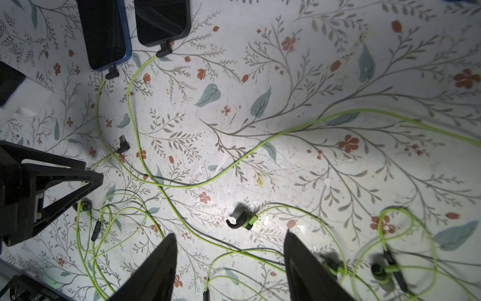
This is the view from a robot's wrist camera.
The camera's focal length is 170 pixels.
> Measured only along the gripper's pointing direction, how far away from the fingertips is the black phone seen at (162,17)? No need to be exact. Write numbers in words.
eighteen centimetres
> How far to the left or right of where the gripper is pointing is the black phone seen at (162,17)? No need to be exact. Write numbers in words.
left eight centimetres
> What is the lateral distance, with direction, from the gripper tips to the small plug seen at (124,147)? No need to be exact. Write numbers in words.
left fifteen centimetres
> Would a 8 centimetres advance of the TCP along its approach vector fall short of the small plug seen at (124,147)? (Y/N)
Y
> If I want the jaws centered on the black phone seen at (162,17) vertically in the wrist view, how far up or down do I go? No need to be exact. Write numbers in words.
up thirteen centimetres
